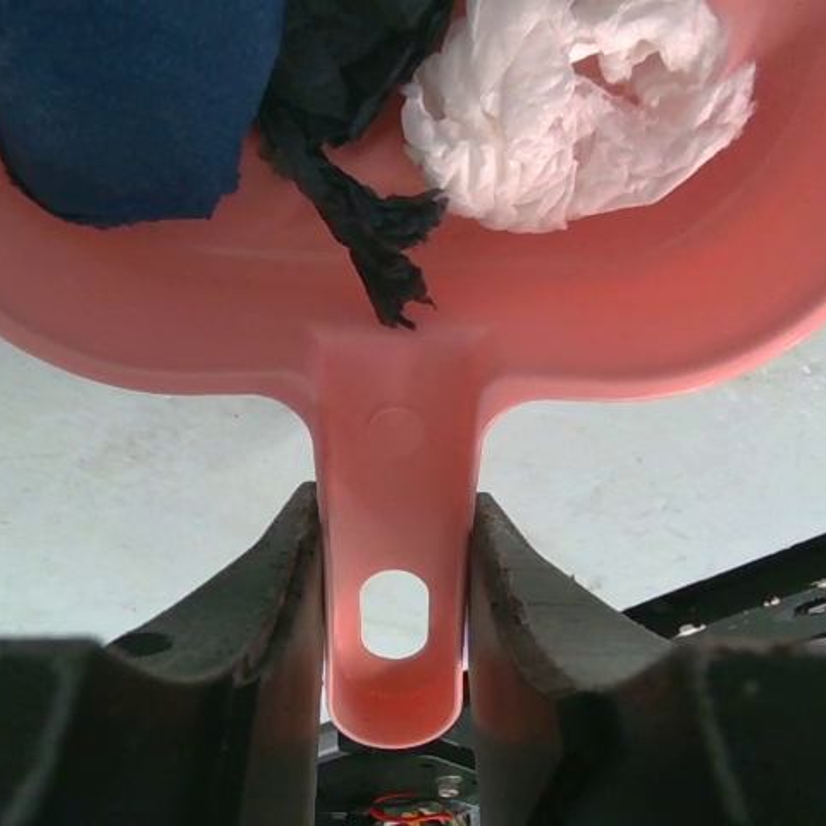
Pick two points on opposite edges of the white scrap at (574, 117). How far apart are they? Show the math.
Real size ≈ 5.3 cm
Endpoints: (401, 117), (749, 117)
Size in pixels = 749 − 401 = 348 px
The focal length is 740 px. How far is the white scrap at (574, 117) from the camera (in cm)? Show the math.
Distance = focal length × real size / size in pixels = 740 × 5.3 / 348 = 11.3 cm
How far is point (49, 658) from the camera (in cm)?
3.4
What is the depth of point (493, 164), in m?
0.11
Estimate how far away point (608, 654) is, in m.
0.07
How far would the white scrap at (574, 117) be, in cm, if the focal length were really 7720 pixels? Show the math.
Distance = focal length × real size / size in pixels = 7720 × 5.3 / 348 = 117.6 cm
